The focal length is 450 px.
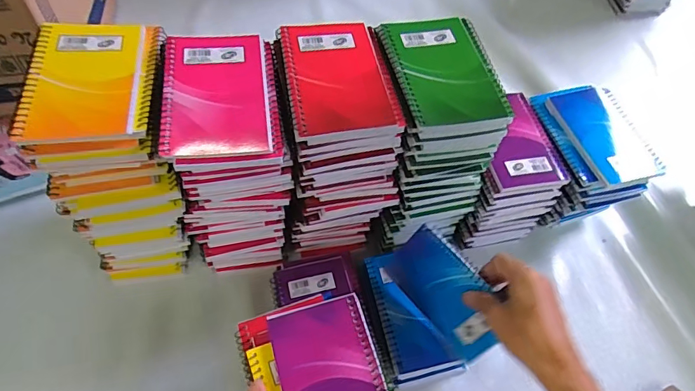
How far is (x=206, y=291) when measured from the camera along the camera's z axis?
1.746ft

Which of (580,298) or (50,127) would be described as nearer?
(50,127)

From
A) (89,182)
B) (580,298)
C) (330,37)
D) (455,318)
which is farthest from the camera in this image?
(580,298)

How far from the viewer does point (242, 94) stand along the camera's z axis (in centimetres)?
37.3

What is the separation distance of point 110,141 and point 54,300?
0.938 ft

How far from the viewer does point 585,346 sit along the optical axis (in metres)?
0.539

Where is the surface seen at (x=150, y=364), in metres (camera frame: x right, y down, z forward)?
(-0.212, 0.182, 0.488)

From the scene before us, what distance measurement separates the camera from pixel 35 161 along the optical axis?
0.339 m

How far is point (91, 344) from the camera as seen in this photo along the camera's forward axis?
0.497 meters

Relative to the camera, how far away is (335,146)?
0.376m

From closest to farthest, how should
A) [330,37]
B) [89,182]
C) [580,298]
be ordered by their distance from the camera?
[89,182]
[330,37]
[580,298]

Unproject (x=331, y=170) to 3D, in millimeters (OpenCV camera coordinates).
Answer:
(-14, -23, 405)

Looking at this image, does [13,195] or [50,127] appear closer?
[50,127]

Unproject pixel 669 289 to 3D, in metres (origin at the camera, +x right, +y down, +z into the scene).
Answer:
(0.413, 0.120, 0.580)

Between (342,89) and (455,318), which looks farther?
(455,318)

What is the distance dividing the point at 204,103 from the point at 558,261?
48.0cm

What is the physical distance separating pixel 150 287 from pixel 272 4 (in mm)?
574

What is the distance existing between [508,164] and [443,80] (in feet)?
0.499

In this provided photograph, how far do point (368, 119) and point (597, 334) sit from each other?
406 millimetres

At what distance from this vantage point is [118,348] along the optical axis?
1.627ft

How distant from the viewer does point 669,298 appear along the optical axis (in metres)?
0.574

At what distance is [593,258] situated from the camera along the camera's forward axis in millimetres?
600

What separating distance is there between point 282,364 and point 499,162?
1.001 ft
